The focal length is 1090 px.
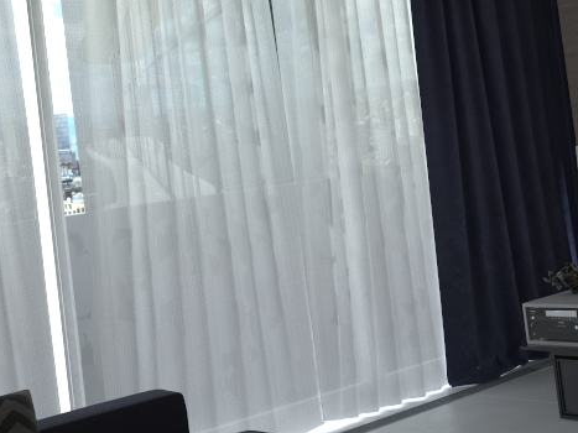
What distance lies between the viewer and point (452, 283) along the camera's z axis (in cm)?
590

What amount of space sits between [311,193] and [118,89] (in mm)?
1192

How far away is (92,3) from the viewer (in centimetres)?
467

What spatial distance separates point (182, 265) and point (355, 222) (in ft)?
3.37

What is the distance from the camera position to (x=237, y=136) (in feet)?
16.6

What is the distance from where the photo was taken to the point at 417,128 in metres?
5.80

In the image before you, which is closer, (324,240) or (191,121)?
(191,121)

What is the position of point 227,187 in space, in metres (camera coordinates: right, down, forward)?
(-0.28, -0.14, 5.08)

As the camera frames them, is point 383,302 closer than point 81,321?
No

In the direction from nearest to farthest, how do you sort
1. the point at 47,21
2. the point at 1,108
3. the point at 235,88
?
the point at 1,108
the point at 47,21
the point at 235,88

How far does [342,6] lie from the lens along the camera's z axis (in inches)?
215

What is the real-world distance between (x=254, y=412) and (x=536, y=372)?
1714 millimetres

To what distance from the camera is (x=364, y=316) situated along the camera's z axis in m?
5.51

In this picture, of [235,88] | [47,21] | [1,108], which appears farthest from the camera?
[235,88]

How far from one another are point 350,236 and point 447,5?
1467mm

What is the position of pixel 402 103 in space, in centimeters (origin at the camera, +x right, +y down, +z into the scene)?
(60, -60, 573)

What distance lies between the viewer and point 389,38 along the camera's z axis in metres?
5.72

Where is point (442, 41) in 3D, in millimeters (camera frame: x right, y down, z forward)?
(839, -955, 5887)

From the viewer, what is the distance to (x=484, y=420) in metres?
5.13

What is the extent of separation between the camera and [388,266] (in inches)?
221

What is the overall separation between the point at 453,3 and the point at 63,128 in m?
2.37

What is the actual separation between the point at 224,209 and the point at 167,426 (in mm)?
1179

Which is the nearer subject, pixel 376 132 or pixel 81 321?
pixel 81 321
